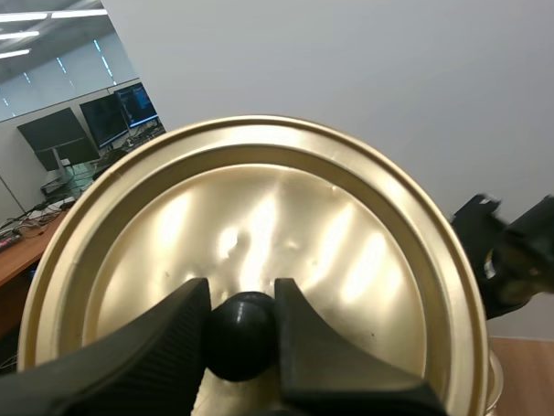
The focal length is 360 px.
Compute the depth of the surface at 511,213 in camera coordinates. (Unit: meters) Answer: Approximately 0.490 meters.
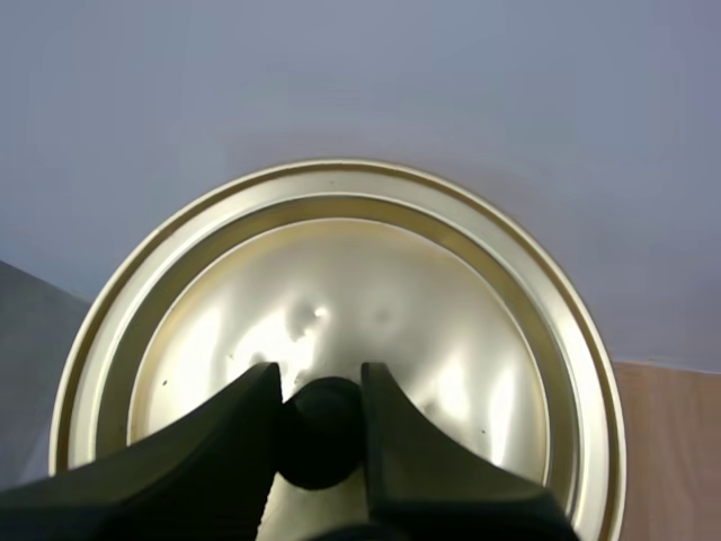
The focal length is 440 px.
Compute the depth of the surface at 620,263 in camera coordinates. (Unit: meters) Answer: Approximately 0.243 meters.
